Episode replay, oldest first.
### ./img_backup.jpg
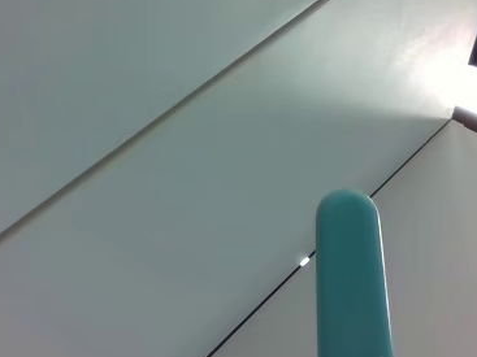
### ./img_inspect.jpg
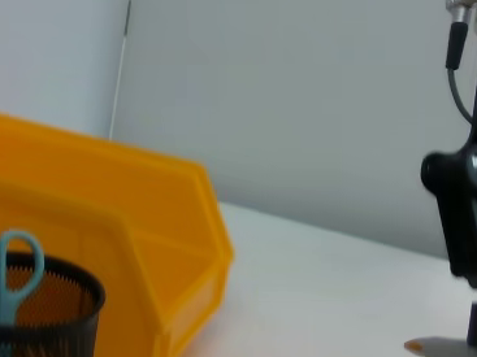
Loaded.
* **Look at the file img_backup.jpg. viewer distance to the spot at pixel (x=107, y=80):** 466 millimetres
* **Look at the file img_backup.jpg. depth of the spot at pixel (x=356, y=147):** 861 millimetres
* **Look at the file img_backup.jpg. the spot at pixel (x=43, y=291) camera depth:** 542 millimetres
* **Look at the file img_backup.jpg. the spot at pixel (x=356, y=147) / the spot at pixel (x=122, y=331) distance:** 336 millimetres
